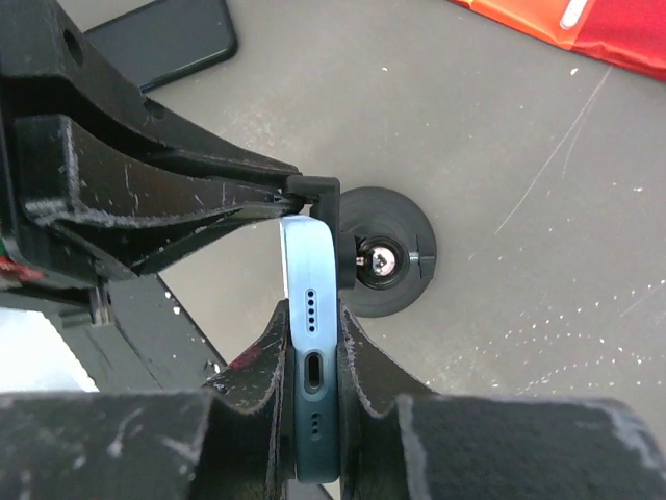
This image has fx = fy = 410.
Q: depth of the dark flat slab at pixel x=156, y=42
Answer in millimeters.
A: 381 mm.
Q: From the camera's point of view, is the bracket at pixel x=317, y=190 or the phone stand at pixel x=401, y=297 farther away?
A: The phone stand.
Q: If I drew a straight line from the phone stand at pixel x=401, y=297 to the dark flat slab at pixel x=156, y=42, how long would it be? Answer in millimeters.
A: 328 mm.
Q: Compare pixel x=640, y=178 with pixel x=119, y=328: which one is closer to the camera?
A: Pixel x=640, y=178.
Q: What is the distance between the camera and pixel x=564, y=75? Answer in millimeters.
A: 344 mm.
Q: checking depth order, pixel x=496, y=280 or pixel x=355, y=325 nearer the camera?
A: Pixel x=355, y=325.
